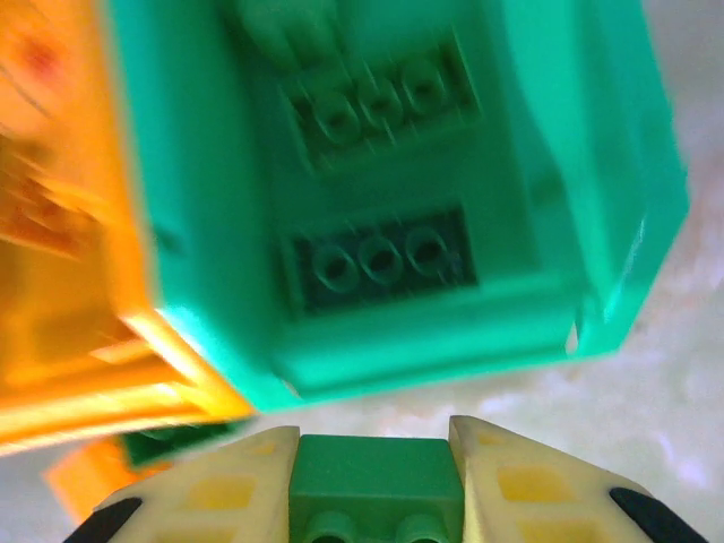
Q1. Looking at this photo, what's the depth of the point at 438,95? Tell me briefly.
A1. It's roughly 15.2 centimeters from the lens.

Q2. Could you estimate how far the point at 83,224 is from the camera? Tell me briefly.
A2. That's 19.1 centimeters.

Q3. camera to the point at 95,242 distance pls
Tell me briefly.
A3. Approximately 19.0 centimeters.

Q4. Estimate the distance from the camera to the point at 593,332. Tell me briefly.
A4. Somewhere near 12.7 centimeters.

